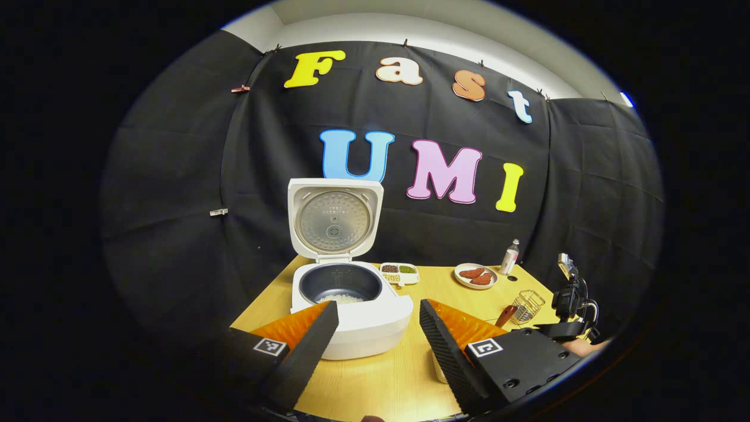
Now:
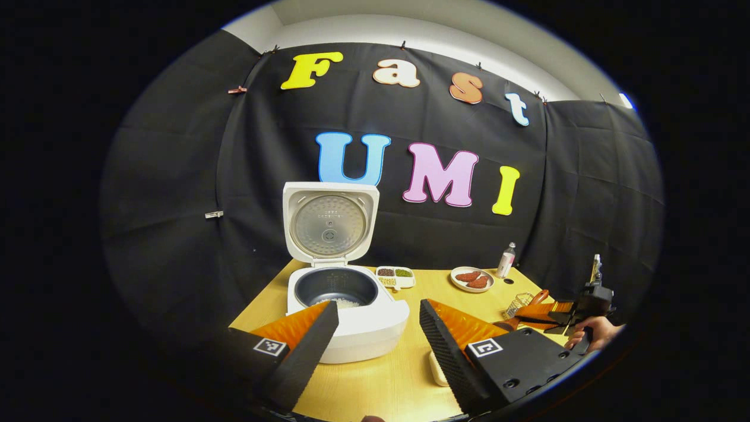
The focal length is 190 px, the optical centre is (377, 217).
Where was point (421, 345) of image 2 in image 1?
[424, 342]
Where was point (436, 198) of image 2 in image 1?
[440, 195]
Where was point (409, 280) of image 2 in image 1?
[413, 277]
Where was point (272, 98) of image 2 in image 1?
[275, 96]
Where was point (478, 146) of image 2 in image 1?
[482, 143]
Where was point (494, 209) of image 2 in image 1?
[498, 206]
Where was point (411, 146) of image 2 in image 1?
[415, 143]
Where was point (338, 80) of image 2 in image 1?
[341, 78]
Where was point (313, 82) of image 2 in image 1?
[316, 80]
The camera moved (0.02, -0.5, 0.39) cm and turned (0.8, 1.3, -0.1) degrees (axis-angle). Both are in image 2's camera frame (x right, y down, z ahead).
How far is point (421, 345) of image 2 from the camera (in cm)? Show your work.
In image 1: (424, 342)
Lens distortion: too large to triangulate
Estimated depth ≈ 37.7 cm
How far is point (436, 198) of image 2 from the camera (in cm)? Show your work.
In image 1: (440, 195)
Lens distortion: small
With the camera's turn undone = (440, 195) rotated by (-0.8, -1.3, 0.1) degrees = (435, 198)
Parallax in x = 435 − 436 = -1 px, too small to triangulate
Estimated depth ≈ 84.0 cm
